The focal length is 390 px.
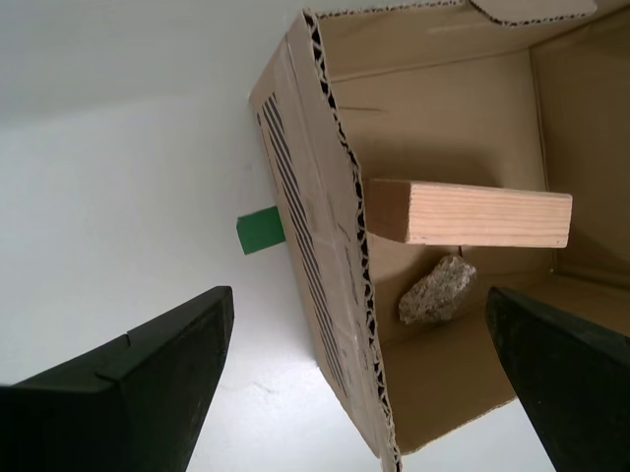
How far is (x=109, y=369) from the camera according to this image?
6.1 centimetres

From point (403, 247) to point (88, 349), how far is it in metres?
0.22

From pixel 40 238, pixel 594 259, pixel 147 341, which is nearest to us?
pixel 147 341

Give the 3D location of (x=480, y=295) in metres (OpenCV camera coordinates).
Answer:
(0.130, 0.046, 0.321)

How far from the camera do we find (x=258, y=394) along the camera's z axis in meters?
0.28

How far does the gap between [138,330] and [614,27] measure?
32.2 centimetres

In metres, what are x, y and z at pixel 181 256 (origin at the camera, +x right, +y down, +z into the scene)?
(-0.092, 0.010, 0.249)

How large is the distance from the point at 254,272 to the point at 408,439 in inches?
5.44

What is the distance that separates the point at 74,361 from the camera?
64 mm

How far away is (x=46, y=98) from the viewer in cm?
21.7

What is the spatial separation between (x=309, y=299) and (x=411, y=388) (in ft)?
0.27

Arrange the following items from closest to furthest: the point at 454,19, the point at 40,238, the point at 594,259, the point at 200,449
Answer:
the point at 454,19 → the point at 40,238 → the point at 200,449 → the point at 594,259

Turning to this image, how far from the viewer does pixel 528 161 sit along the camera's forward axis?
32.2 centimetres

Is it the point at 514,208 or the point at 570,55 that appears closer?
the point at 514,208

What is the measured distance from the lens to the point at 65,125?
0.22m

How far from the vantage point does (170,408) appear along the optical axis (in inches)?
2.85

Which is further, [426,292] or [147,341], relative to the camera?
[426,292]

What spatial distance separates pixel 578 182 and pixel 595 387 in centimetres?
29.0

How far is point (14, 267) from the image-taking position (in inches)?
8.71

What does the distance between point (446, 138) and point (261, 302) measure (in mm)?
185

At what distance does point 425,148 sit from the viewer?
29.1 cm

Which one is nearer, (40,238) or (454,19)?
(454,19)

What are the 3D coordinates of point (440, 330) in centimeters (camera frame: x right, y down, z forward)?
(9.0, 7.0, 29.9)
